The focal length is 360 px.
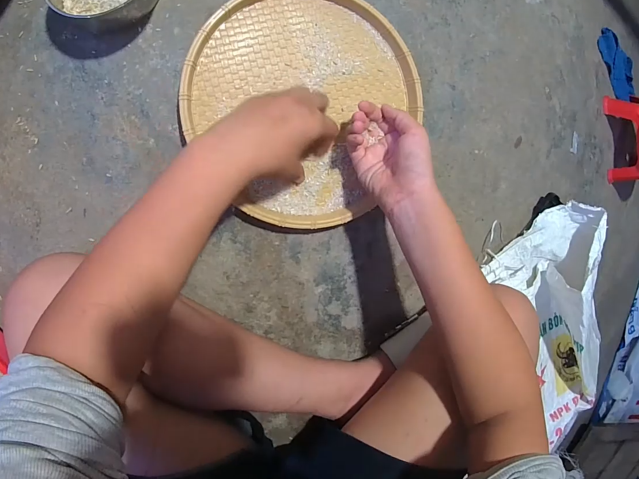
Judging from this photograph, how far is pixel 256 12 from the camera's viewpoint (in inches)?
12.40

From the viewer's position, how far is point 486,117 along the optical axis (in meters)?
0.459

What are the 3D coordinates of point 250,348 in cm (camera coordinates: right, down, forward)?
(-7.0, 11.4, 35.3)

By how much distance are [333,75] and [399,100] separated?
0.293 ft

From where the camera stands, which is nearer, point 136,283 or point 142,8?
point 136,283

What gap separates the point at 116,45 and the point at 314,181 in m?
0.264

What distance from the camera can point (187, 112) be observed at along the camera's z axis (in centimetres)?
30.8

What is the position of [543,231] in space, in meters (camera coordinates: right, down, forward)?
(0.383, -0.009, 0.516)

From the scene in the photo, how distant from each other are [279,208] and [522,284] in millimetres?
397

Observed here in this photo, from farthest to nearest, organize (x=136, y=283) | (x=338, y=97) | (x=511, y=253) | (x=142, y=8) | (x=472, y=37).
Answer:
(x=511, y=253) > (x=472, y=37) > (x=338, y=97) > (x=142, y=8) > (x=136, y=283)

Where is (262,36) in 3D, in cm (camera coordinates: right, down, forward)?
(-5.5, -21.2, 32.4)

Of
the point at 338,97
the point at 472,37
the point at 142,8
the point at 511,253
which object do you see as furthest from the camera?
the point at 511,253

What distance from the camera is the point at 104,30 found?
0.888 feet

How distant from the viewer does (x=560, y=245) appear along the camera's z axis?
0.526 meters

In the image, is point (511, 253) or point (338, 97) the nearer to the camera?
point (338, 97)

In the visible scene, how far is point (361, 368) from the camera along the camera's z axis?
43.4cm

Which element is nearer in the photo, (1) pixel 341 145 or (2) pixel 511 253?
(1) pixel 341 145

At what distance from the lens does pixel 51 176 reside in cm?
28.9

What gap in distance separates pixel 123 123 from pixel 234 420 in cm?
37.1

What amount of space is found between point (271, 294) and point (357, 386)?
0.531 feet

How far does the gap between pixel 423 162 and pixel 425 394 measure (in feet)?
0.769

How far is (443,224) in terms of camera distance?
30.6 centimetres

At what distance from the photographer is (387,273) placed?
46.7 centimetres
